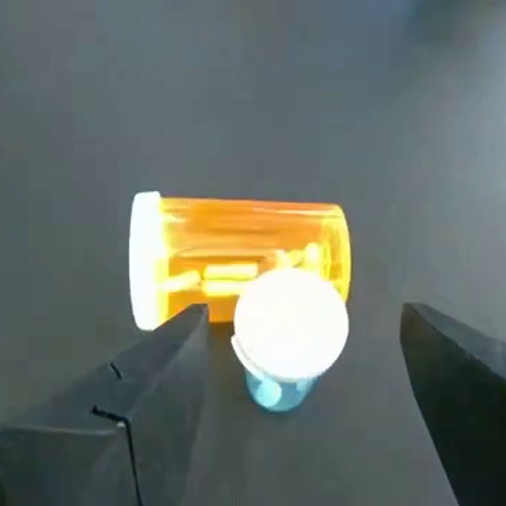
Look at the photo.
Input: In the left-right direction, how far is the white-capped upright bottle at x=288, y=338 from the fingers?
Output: Around 0.7 centimeters to the left.
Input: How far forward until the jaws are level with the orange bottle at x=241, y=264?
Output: The orange bottle at x=241, y=264 is 4.5 centimeters ahead.
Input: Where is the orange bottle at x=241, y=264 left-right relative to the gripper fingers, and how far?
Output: Estimate: 2.1 centimeters to the left.
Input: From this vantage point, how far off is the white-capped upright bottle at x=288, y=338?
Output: The camera is 10.2 centimeters from the white-capped upright bottle at x=288, y=338.
